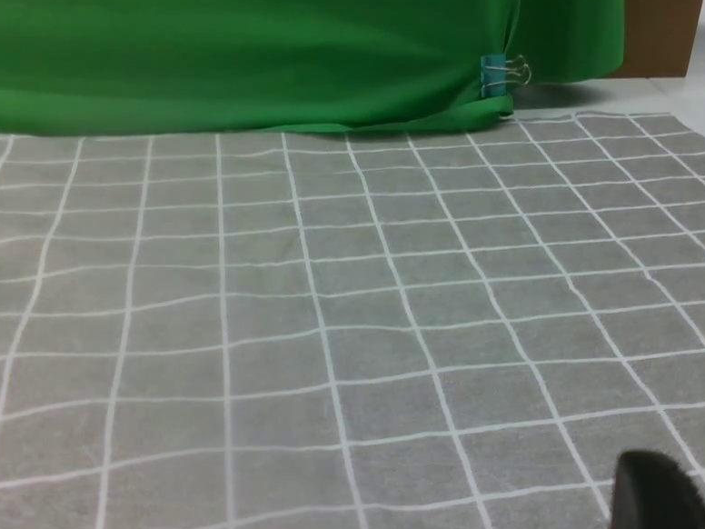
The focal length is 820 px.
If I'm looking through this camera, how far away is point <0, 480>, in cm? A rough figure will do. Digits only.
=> 31
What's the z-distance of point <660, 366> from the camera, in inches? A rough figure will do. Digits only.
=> 14
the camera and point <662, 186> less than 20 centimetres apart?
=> No
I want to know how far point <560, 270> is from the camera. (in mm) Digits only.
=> 426
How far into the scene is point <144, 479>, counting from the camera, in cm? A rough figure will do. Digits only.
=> 31
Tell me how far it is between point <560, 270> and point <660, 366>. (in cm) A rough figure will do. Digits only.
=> 9
